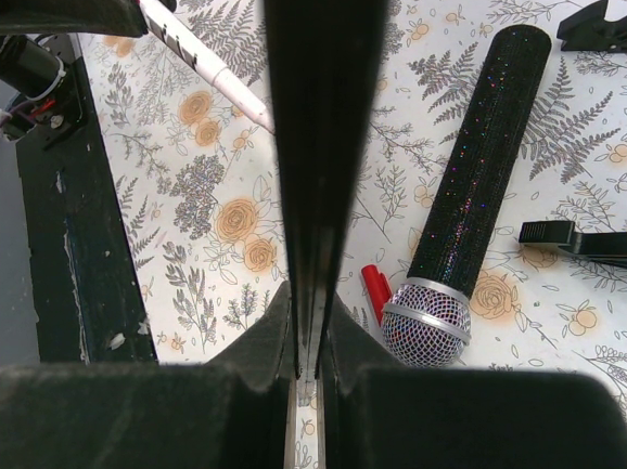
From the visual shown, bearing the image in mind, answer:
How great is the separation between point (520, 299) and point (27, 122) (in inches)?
23.61

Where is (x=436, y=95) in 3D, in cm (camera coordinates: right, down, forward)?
(9.4, -10.6, 32.5)

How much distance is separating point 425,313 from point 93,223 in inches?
13.90

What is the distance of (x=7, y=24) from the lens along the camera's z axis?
0.548ft

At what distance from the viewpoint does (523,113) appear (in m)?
0.26

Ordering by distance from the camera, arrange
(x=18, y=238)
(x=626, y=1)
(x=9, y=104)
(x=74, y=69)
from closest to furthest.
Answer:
(x=626, y=1) → (x=18, y=238) → (x=74, y=69) → (x=9, y=104)

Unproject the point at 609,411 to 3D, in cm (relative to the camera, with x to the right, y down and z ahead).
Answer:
(2.3, 1.4, 3.3)

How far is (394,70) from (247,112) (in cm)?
22.9

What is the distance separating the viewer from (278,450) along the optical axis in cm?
6.2

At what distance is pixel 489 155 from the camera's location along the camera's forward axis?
0.25m

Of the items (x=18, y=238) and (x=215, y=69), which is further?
(x=18, y=238)

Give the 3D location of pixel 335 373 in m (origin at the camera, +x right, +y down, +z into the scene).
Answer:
(0.004, 0.025, 0.075)

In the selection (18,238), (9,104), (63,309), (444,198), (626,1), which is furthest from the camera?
(9,104)

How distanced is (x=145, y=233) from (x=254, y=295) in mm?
139

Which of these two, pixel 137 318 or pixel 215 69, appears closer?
pixel 215 69

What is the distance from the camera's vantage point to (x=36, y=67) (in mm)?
502

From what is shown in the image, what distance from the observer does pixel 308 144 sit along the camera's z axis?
0.04 m

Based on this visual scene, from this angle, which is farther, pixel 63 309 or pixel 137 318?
pixel 63 309

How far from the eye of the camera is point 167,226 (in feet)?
1.27

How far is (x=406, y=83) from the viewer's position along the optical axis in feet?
1.12

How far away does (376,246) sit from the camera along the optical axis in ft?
0.99

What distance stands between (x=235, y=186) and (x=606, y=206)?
0.27 metres

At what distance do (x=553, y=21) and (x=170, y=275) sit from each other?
360mm
